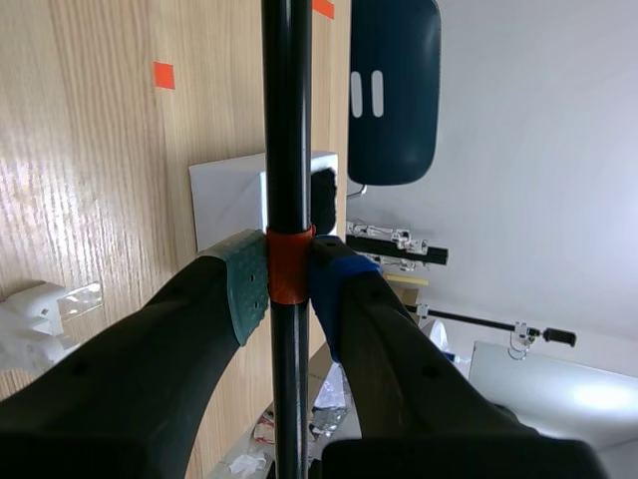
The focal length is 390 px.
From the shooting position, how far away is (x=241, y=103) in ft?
1.327

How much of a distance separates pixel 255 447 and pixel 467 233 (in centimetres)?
160.5

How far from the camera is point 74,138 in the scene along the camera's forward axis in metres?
0.256

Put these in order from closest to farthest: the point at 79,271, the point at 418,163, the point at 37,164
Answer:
the point at 37,164
the point at 79,271
the point at 418,163

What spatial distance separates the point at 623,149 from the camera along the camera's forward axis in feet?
5.277

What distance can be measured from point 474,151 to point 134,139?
1.821m

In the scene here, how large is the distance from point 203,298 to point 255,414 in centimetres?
49.3

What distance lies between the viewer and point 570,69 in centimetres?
154.2

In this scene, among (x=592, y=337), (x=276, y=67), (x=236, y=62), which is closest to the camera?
(x=276, y=67)

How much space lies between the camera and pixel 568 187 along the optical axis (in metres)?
1.770

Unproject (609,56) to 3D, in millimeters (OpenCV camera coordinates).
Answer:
(1090, -694, 1476)

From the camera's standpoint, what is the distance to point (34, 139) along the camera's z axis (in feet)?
0.770

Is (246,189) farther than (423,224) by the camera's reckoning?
No

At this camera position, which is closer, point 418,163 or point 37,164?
point 37,164

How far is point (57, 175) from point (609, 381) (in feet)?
9.360

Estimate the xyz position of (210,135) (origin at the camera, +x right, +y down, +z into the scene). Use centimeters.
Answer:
(-10.9, -9.7, 37.1)

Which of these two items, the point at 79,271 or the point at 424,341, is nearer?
the point at 424,341

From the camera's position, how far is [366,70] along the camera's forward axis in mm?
928

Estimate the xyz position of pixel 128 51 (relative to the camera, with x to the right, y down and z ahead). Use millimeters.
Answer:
(-144, -136, 282)

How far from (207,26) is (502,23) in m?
1.610

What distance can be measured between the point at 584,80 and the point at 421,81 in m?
1.073

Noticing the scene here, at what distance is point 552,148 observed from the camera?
1.715 meters

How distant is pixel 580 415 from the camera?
2433 millimetres
